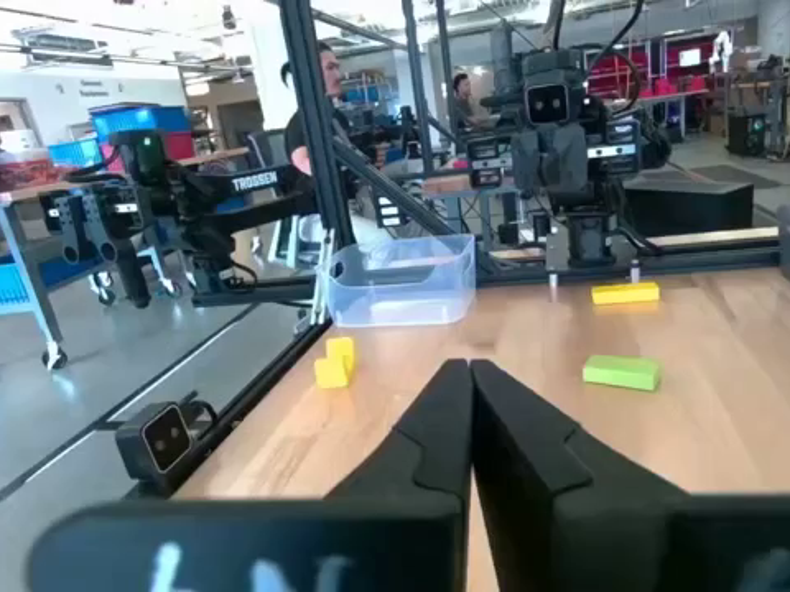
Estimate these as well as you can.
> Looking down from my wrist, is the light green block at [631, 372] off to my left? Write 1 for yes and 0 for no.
0
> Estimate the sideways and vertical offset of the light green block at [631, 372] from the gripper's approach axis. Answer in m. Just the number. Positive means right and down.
[0.164, 0.170]
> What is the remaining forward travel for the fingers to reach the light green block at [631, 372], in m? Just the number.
0.313
